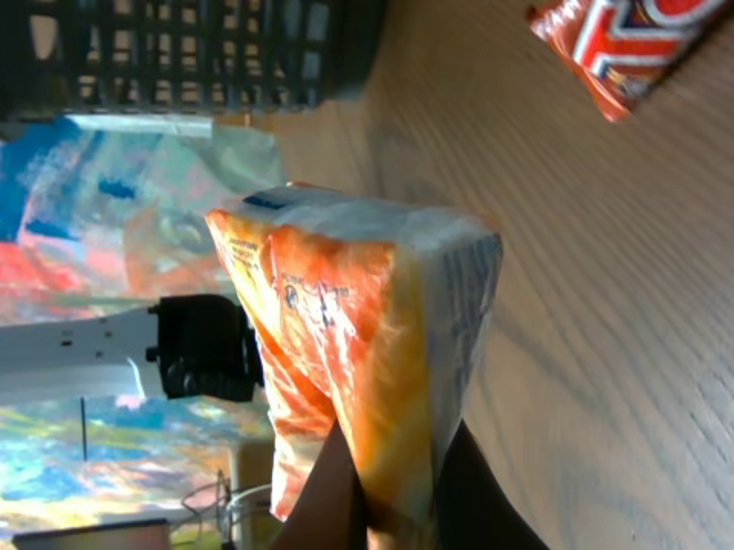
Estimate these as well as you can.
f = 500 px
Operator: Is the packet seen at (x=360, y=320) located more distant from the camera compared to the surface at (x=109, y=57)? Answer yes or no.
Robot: No.
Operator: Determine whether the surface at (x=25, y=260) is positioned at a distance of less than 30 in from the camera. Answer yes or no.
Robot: No.
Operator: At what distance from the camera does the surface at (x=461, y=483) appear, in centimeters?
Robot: 6.5 cm.
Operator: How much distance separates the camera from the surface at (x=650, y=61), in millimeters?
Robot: 149 mm.
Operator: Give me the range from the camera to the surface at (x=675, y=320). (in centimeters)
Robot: 15.7 cm.
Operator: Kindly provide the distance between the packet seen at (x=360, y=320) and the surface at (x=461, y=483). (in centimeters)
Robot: 2.5 cm.
